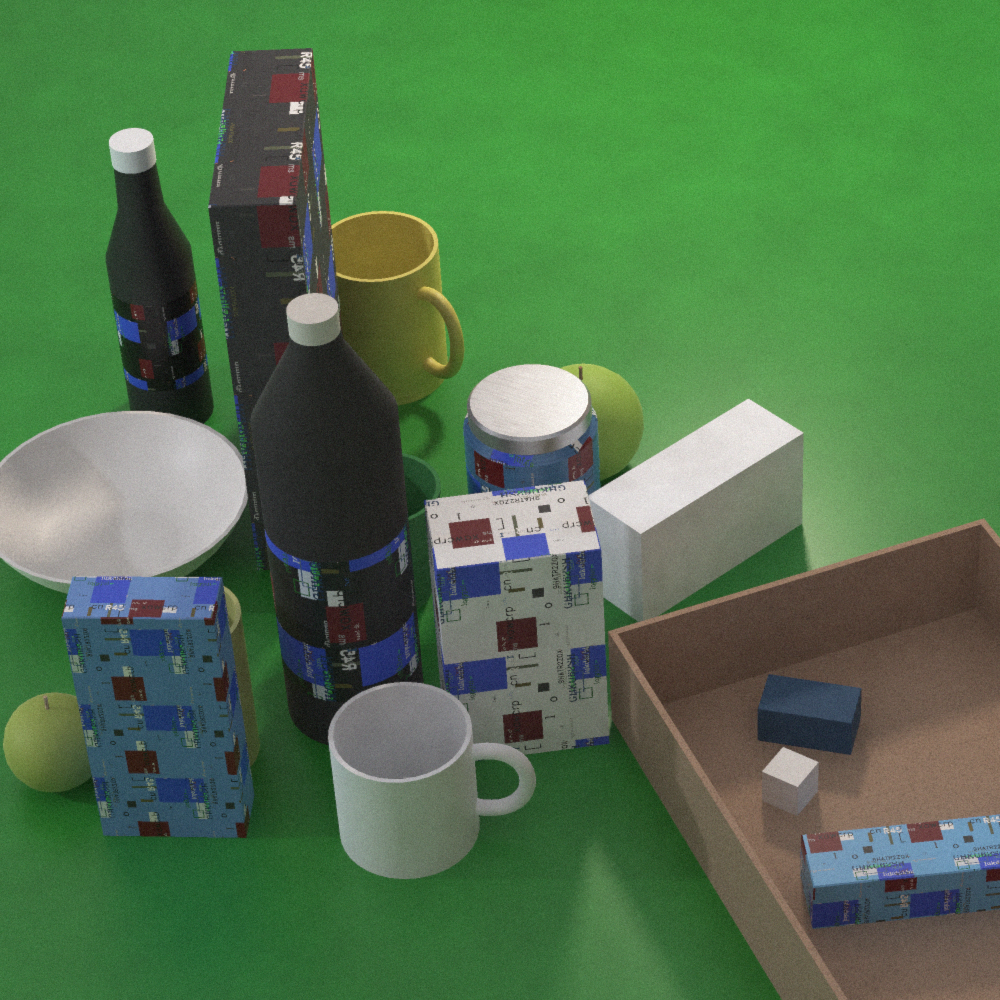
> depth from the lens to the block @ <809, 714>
1.87 m.
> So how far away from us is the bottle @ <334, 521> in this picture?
1.79 m.
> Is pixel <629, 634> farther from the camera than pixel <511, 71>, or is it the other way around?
Pixel <511, 71>.
